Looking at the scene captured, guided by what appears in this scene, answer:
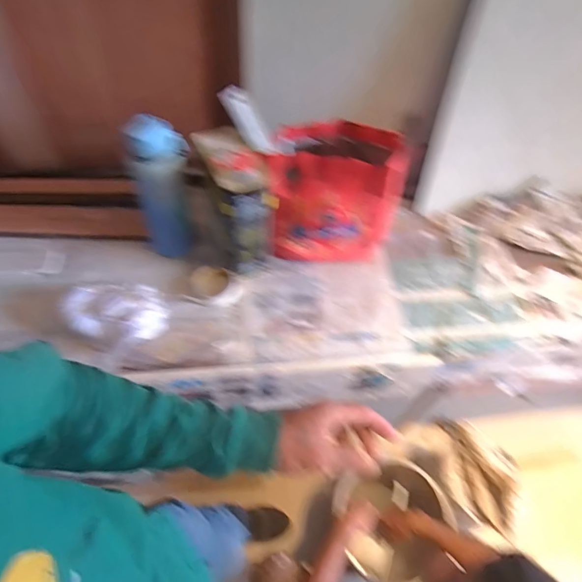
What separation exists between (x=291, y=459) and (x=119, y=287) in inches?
22.15

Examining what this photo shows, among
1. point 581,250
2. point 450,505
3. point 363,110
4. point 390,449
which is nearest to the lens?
point 581,250

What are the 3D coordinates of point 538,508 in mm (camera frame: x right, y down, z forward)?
(945, 829, 1468)

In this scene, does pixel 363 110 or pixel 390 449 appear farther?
pixel 390 449

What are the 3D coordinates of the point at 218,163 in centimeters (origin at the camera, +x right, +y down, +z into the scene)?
(-13.2, -23.0, 69.8)

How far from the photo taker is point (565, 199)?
105.4 cm

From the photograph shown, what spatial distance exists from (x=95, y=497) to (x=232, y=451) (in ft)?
0.599

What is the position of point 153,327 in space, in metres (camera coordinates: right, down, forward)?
(-0.264, 0.070, 0.737)

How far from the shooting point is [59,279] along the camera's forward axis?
82.2 centimetres

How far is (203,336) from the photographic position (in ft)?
2.506

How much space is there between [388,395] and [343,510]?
0.354 m

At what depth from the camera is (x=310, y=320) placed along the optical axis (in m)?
0.806

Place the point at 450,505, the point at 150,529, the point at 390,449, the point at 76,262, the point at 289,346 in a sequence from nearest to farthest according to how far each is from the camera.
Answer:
the point at 150,529 → the point at 289,346 → the point at 76,262 → the point at 450,505 → the point at 390,449

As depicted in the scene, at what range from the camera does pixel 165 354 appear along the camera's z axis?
0.733 m

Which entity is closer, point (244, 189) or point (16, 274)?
point (244, 189)

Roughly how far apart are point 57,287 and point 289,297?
48.7 cm

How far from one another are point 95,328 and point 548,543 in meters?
1.708

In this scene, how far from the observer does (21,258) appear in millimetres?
849

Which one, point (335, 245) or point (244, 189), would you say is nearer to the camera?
point (244, 189)

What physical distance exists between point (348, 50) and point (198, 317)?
0.888 meters

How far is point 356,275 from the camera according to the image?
2.884ft

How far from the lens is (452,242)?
3.151 ft

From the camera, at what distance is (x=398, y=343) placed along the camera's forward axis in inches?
31.34
